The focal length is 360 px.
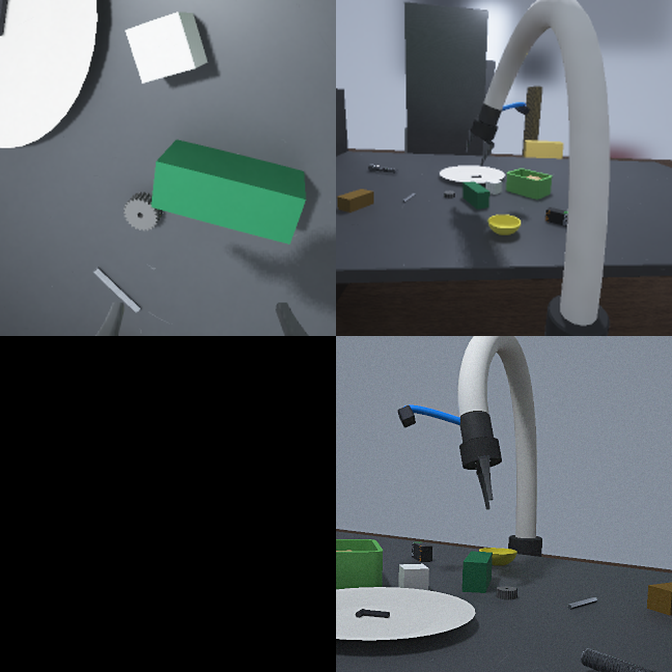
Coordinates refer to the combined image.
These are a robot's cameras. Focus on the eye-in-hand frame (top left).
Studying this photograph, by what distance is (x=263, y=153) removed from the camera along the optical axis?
289 millimetres

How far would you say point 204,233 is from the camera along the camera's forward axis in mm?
338

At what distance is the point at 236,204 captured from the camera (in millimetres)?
257

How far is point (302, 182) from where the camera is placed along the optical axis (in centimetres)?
26.4

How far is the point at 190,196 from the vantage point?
26.7 centimetres

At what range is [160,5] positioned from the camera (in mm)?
267

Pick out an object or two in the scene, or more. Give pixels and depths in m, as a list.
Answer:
- gear (142,211): 0.332 m
- block (229,191): 0.255 m
- hex key (1,11): 0.299 m
